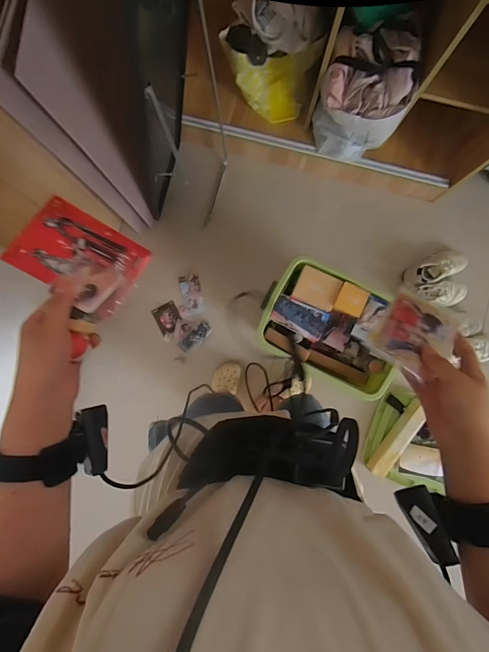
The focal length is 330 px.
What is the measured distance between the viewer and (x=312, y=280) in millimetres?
1099

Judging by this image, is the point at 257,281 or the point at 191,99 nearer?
the point at 191,99

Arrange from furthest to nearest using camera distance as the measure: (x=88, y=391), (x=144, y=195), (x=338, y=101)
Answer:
(x=88, y=391)
(x=144, y=195)
(x=338, y=101)

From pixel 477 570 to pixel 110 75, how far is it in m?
1.155

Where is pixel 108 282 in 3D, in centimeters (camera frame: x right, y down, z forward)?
(-14.7, -4.7, 35.6)

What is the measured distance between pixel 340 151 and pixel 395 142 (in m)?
0.247

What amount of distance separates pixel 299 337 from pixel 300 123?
81.3 cm

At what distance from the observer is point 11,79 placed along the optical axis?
0.597m

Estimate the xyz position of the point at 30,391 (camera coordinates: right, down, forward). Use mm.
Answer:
(-191, 59, 294)

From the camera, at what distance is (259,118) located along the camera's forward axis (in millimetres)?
1263

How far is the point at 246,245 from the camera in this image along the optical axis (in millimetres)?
1494

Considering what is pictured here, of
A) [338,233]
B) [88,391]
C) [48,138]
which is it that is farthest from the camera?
[338,233]

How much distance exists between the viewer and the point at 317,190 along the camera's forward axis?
136.5cm

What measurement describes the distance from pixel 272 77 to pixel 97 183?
71.2 centimetres

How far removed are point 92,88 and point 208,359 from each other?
1.070m

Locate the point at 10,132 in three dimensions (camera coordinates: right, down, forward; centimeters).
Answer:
(-48.0, -39.7, 67.5)

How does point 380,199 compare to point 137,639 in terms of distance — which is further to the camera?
point 380,199

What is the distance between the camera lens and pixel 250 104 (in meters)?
1.243

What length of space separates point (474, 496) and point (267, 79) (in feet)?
4.316

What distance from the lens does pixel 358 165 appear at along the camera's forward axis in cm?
127.2

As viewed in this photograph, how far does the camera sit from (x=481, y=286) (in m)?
1.340

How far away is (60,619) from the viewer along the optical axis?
16.4cm

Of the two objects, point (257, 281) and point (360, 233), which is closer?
point (360, 233)
